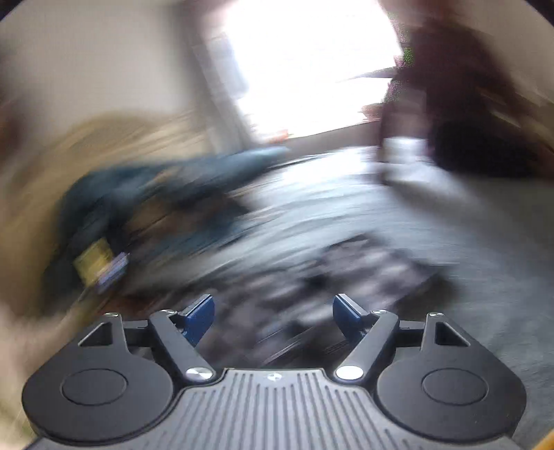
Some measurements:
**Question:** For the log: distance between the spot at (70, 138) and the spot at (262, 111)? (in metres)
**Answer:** Roughly 1.907 meters.

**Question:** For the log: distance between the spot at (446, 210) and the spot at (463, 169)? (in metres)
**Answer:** Roughly 0.248 meters.

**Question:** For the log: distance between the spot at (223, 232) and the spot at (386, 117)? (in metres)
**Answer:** Roughly 0.573 meters.

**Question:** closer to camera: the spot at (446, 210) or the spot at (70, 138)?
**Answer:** The spot at (446, 210).

